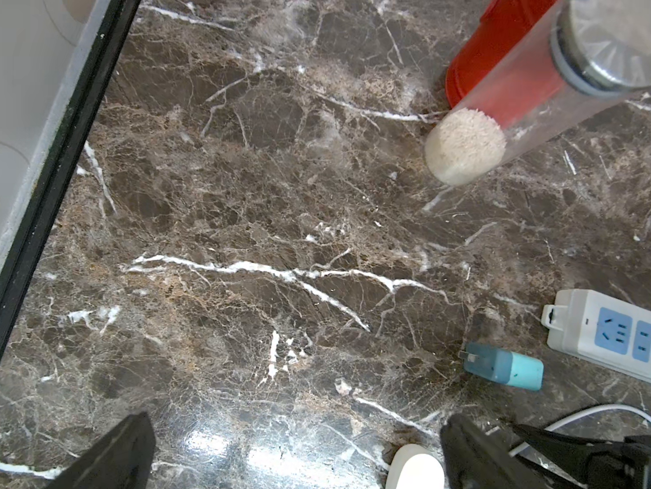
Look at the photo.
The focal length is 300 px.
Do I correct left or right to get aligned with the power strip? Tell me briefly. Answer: Pretty sure it's right.
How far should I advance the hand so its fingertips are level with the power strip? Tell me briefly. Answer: Close to 15.2 cm.
